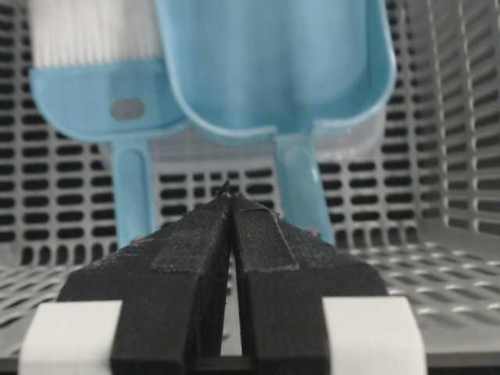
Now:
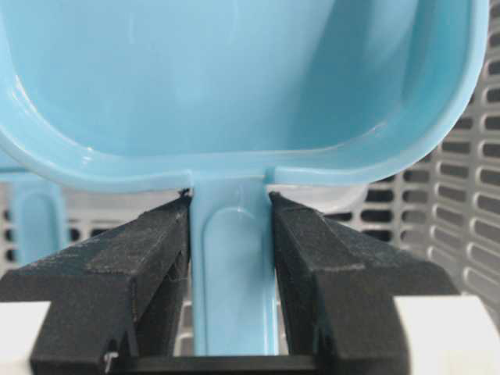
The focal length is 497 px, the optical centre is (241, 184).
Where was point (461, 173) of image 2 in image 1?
[460, 128]
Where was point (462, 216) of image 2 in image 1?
[467, 161]
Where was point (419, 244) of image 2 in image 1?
[437, 199]
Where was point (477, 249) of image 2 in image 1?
[482, 182]
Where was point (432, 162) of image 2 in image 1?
[437, 130]
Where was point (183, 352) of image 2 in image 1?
hidden
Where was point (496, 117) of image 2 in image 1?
[479, 75]
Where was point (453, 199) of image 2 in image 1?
[458, 151]
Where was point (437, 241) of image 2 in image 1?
[450, 191]
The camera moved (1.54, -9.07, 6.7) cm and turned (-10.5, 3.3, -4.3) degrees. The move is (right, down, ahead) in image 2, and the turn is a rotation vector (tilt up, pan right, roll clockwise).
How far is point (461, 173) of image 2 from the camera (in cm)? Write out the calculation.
Same point in image 1: (460, 128)
Lens distortion: small
Without the rotation = (460, 128) rotated by (10.5, -3.3, 4.3) degrees = (441, 51)
Shift in y = 51 - 173 = -122 px
Pixels from centre = 51 - 184 = -133 px
Depth = (focal length * move down - pixels from centre * move ahead) / shift = (497 * (-9.07) - (-133) * 6.7) / (-122) = (-4507.79 - (-891.1)) / (-122) = -3616.69 / (-122) = 29.6 cm
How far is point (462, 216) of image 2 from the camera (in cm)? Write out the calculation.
Same point in image 1: (467, 161)
Lens distortion: small
Without the rotation = (467, 161) rotated by (10.5, -3.3, 4.3) degrees = (442, 86)
Shift in y = 86 - 216 = -130 px
Pixels from centre = 86 - 184 = -98 px
Depth = (focal length * move down - pixels from centre * move ahead) / shift = (497 * (-9.07) - (-98) * 6.7) / (-130) = (-4507.79 - (-656.6)) / (-130) = -3851.19 / (-130) = 29.6 cm
